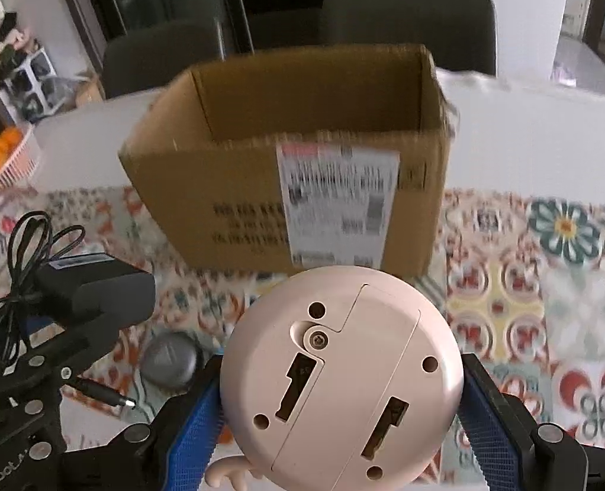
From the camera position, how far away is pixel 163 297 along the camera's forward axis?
357 millimetres

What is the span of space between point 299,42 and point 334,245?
8.779 feet

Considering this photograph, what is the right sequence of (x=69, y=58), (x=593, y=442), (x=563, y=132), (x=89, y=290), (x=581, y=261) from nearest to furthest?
(x=89, y=290), (x=593, y=442), (x=581, y=261), (x=563, y=132), (x=69, y=58)

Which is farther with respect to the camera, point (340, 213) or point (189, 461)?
point (340, 213)

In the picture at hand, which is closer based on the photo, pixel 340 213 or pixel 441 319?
pixel 441 319

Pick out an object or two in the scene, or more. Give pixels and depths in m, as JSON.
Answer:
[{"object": "patterned mat", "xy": [603, 307], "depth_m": 0.256}, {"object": "round pink clock", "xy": [341, 383], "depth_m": 0.090}, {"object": "grey puck", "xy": [169, 361], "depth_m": 0.282}, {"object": "box", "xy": [302, 188], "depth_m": 0.244}, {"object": "bench", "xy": [603, 141], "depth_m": 0.394}]

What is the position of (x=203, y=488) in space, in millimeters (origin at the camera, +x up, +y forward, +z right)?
(-191, 237, -85)

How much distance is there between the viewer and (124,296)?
15.8 centimetres

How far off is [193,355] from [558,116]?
588 mm

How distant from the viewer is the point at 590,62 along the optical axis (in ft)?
6.733

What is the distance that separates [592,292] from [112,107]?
2.984 feet

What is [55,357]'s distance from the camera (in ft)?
0.371

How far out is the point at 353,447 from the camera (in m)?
0.086

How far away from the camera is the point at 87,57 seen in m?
1.543

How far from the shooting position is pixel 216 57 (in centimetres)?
67.1

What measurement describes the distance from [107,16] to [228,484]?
6.797 feet

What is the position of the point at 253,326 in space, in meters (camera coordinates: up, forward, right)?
(-0.022, 0.096, -0.013)

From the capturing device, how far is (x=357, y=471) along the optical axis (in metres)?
0.084
